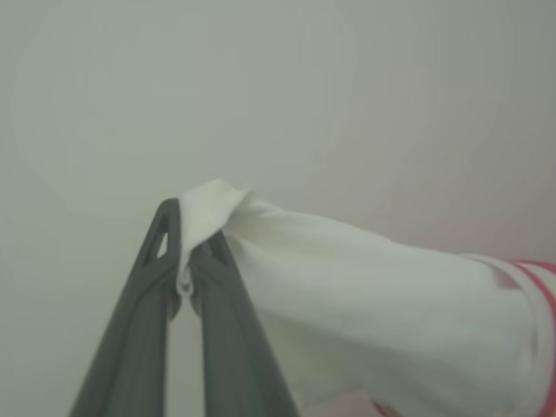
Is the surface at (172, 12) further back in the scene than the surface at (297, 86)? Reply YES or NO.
NO.
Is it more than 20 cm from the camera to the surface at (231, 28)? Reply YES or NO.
YES.
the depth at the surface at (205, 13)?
33.6 cm.
